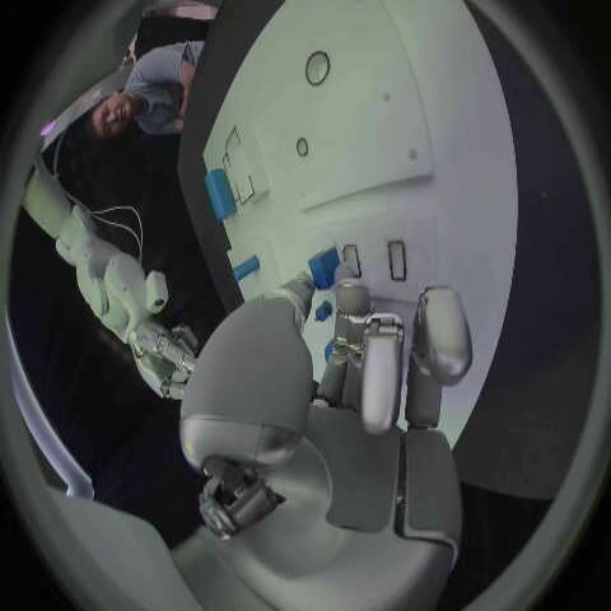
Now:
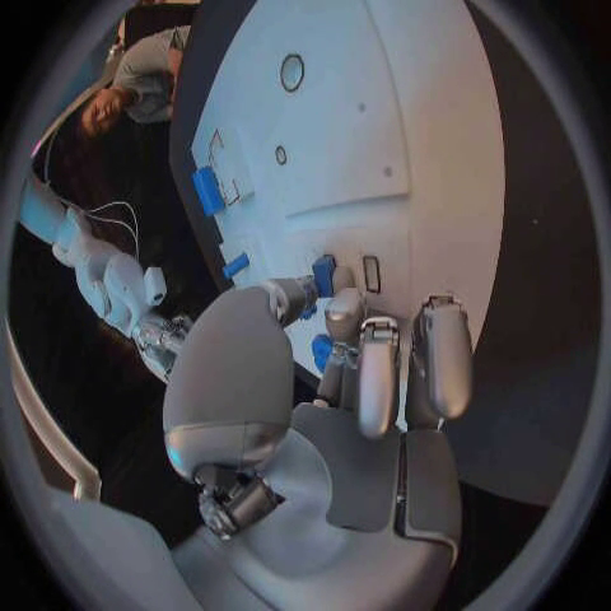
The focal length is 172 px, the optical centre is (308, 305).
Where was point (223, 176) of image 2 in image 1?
[237, 175]
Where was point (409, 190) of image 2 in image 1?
[432, 171]
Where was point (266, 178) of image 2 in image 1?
[284, 173]
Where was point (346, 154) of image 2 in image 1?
[370, 141]
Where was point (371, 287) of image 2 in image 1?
[395, 274]
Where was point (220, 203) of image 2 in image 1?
[232, 205]
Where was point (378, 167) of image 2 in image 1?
[403, 150]
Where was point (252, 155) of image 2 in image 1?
[270, 152]
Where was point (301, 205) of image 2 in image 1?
[321, 196]
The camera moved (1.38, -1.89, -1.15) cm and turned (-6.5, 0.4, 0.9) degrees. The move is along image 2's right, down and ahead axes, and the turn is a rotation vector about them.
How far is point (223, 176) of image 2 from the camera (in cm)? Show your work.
In image 1: (237, 175)
Lens distortion: too large to triangulate
Depth ~ 16.3 cm
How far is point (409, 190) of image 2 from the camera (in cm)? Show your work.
In image 1: (432, 171)
Lens distortion: too large to triangulate
Depth ~ 7.5 cm
